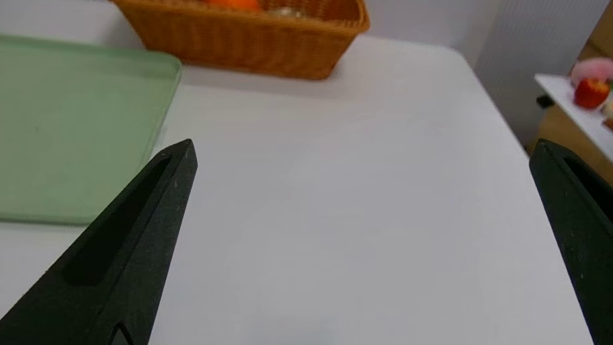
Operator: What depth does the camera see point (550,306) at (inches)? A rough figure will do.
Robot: approximately 13 in
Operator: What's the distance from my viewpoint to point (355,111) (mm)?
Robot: approximately 517 mm
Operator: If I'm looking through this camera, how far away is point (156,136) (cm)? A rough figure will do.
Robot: approximately 42 cm
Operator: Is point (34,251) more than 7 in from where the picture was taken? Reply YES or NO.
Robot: YES
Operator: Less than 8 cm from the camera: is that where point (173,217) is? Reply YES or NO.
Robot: NO
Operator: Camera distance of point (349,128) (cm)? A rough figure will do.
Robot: approximately 49 cm
